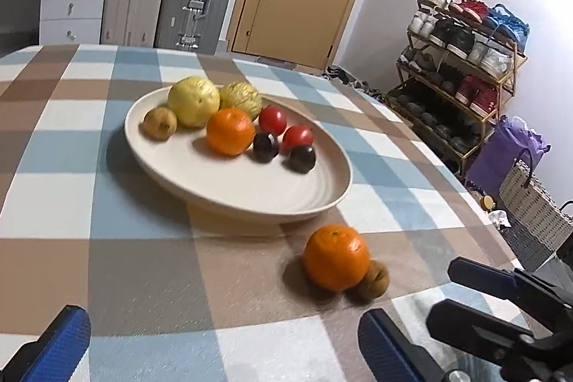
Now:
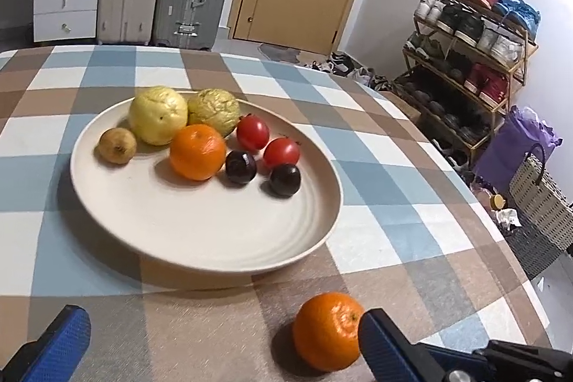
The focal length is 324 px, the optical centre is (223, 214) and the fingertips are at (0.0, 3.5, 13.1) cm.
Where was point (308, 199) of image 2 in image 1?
[322, 174]
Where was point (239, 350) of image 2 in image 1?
[272, 284]
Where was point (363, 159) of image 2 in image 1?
[364, 150]
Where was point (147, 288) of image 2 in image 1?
[197, 233]
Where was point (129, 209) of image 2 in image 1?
[176, 172]
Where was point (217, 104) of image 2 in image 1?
[245, 94]
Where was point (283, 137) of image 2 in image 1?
[299, 125]
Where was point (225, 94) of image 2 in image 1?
[250, 87]
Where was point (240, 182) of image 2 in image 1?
[265, 158]
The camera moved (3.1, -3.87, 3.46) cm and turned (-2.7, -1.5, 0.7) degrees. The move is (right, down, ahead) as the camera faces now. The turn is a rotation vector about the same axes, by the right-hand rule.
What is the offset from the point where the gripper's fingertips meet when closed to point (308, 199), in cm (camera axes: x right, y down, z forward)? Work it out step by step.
Same point in image 1: (322, 174)
Lens distortion: small
With the camera's turn undone = (322, 174) rotated by (2.7, 1.5, -0.7) degrees = (331, 157)
Disparity in y = 157 - 199 = -42 px
Pixels from centre = 157 - 214 = -57 px
Depth = (focal length * move down - pixels from centre * move ahead) / disparity = (324 * (-3.87) - (-57) * 3.46) / (-42) = (-1253.88 - (-197.22)) / (-42) = -1056.66 / (-42) = 25.2 cm
Right of the camera = (x - centre x) * depth / focal length = (308 - 223) * 25.2 / 324 = 6.6 cm
Down from the camera = (y - centre y) * depth / focal length = (199 - 214) * 25.2 / 324 = -1.2 cm
Offset = (right, down, depth) - fingertips = (6.6, -1.2, 25.2) - (0.0, 3.5, 13.1) = (6.6, -4.7, 12.1) cm
Is that point where the fingertips would close? no
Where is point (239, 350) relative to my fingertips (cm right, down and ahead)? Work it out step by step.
Same point in image 1: (272, 284)
Lens distortion: too large to triangulate
Estimated depth ~ 16.1 cm
Right of the camera ~ 0.8 cm
Down from the camera ~ 7.2 cm
Offset = (right, down, depth) - fingertips = (0.8, 7.2, 16.1) - (0.0, 3.5, 13.1) = (0.8, 3.7, 3.0) cm
Is that point where the fingertips would close? no
